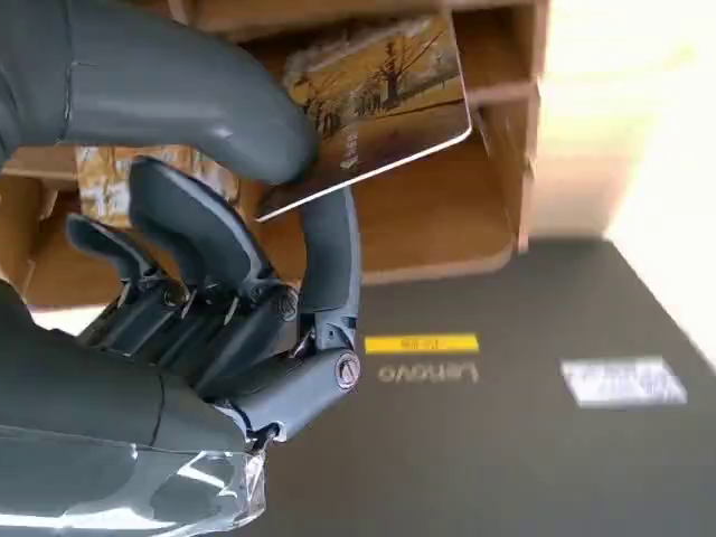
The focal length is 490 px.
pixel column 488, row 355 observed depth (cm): 33
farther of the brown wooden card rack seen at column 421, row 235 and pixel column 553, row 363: pixel column 553, row 363
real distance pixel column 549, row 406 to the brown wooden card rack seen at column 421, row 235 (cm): 16
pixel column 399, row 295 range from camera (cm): 37
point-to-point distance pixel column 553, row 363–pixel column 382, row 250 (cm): 18
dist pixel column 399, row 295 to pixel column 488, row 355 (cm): 8
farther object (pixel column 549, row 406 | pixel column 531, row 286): pixel column 531, row 286
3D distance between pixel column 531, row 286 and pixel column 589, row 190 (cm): 8
